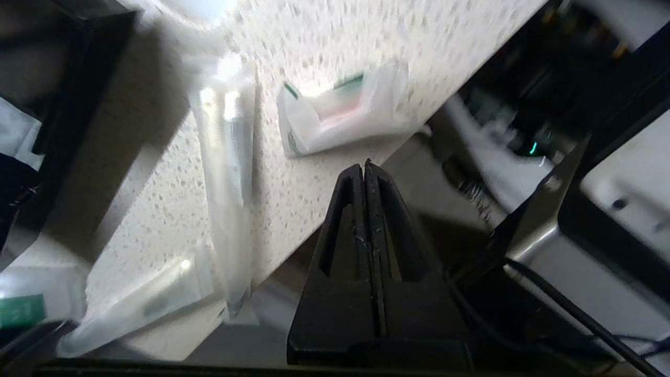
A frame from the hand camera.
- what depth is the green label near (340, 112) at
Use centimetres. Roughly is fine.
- 19 cm
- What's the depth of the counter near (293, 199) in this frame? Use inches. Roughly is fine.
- 10 in
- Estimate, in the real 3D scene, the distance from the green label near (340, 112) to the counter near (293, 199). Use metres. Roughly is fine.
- 0.09 m
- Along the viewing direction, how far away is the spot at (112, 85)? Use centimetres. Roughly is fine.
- 21 cm
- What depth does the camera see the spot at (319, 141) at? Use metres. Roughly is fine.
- 0.18 m
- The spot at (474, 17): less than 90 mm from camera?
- no
